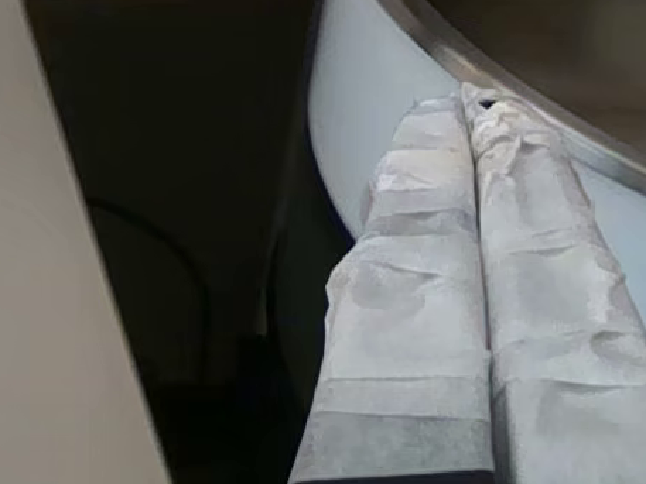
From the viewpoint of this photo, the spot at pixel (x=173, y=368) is 0.30 m away.
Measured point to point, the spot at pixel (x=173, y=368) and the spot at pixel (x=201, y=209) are 0.08 m apart.
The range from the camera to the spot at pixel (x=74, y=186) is 0.35 m.
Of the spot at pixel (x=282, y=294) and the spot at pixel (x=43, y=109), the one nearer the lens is the spot at pixel (x=282, y=294).
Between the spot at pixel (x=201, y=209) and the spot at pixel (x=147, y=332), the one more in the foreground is the spot at pixel (x=147, y=332).
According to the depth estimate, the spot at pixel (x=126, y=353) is 0.30 m from the camera.
